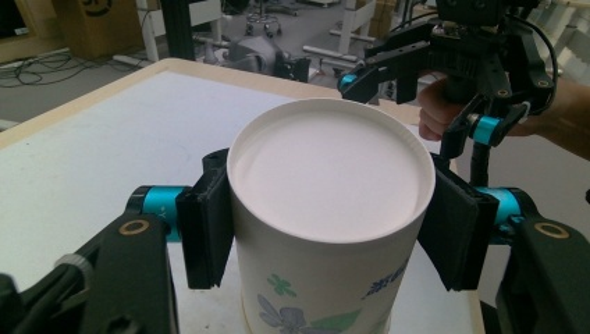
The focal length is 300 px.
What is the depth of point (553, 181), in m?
1.112
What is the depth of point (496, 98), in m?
0.177
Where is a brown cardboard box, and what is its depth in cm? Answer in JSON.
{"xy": [99, 22], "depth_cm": 209.5}
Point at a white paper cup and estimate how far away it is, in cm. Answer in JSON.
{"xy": [330, 170], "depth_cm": 8.8}
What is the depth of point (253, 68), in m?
1.871
